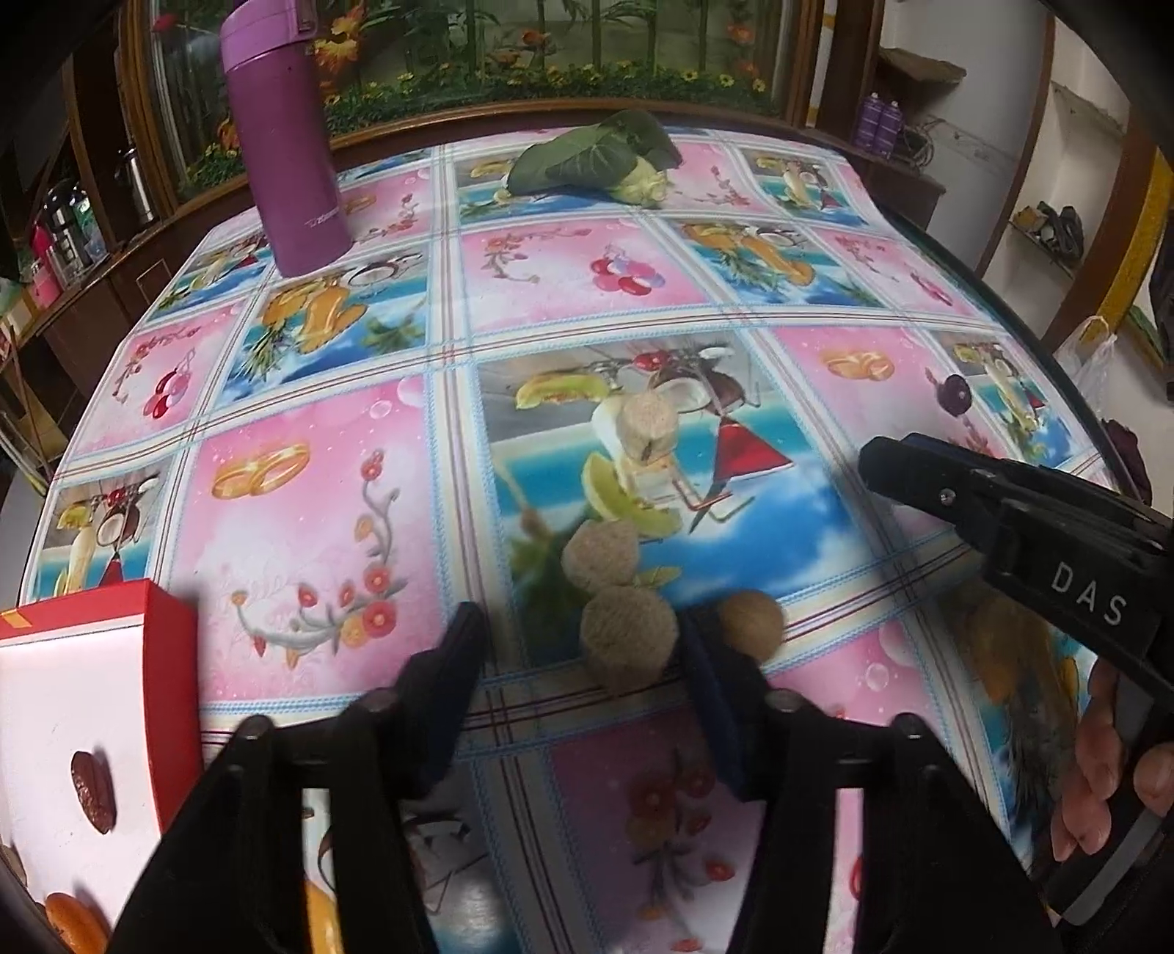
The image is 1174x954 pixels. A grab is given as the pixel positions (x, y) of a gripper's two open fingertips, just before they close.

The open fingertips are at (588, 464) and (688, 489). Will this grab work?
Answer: No

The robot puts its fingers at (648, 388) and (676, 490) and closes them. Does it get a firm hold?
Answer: Yes

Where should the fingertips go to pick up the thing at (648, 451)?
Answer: [[589, 423], [704, 447]]

